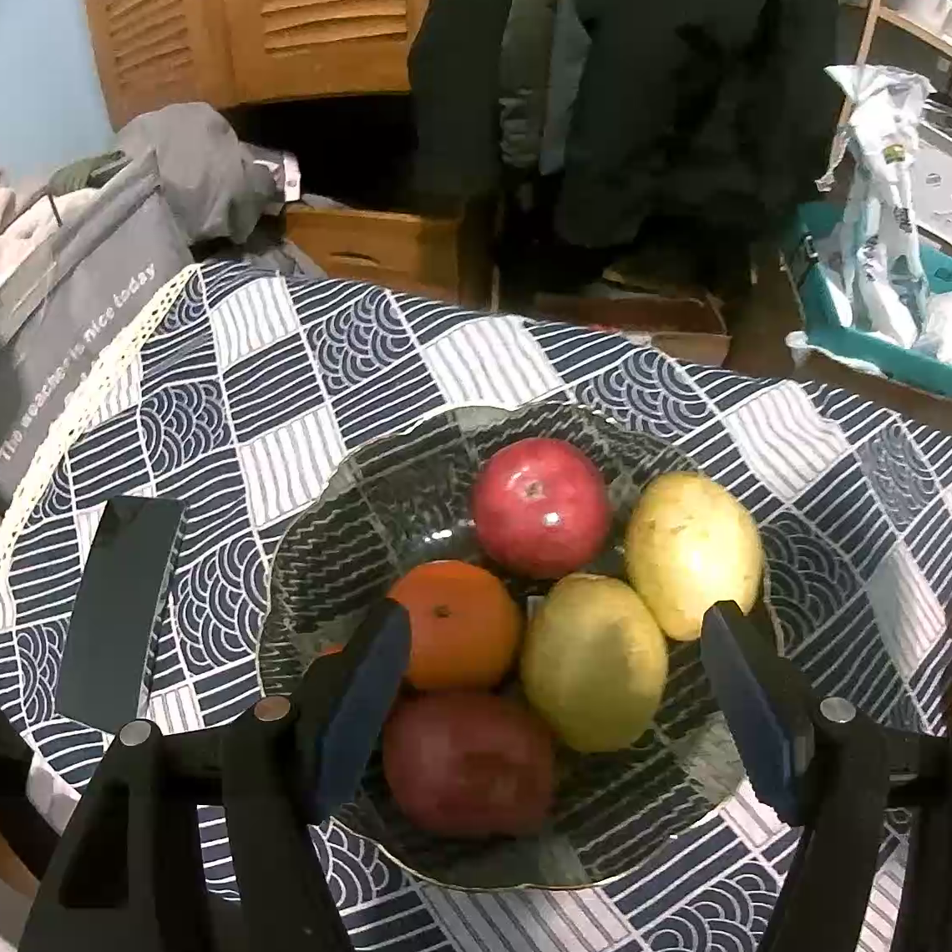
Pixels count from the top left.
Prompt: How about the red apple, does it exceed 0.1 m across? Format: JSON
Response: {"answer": false}

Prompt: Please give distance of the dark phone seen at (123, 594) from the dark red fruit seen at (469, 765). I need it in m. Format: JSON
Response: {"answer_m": 0.242}

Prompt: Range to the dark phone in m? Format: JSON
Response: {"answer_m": 0.225}

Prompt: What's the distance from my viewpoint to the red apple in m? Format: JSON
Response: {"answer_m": 0.235}

